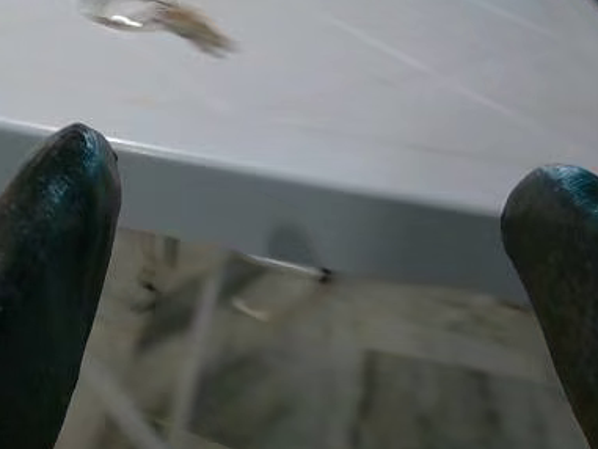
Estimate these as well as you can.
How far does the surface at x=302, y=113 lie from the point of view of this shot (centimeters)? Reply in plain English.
The camera is 27.0 cm from the surface at x=302, y=113.

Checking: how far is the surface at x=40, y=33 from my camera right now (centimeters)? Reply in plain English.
Somewhere near 28.5 cm.

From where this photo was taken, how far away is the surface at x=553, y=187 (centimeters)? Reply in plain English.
Approximately 9.5 cm.

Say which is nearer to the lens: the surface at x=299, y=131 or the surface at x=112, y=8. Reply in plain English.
That would be the surface at x=299, y=131.

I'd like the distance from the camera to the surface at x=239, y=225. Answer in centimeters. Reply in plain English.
Maybe 23.9 cm.

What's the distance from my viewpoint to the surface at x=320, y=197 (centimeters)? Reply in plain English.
About 23.6 cm.

